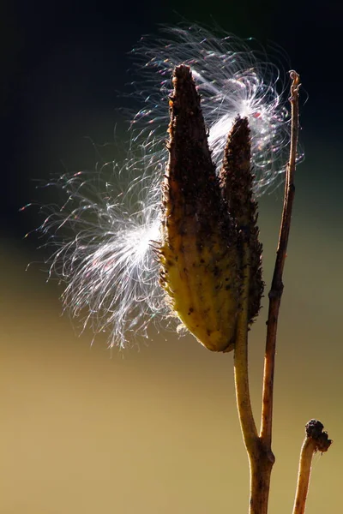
What's the depth to the small dried bud near (318, 435)?
35.9 cm
What depth does the camera see the green seed pod near (196, 227) at?
35.6 cm
Please tell me the depth of the dried stem near (278, 269) as seen from the camera.
36.8 cm
distance camera pixel (180, 110)
35.2 cm
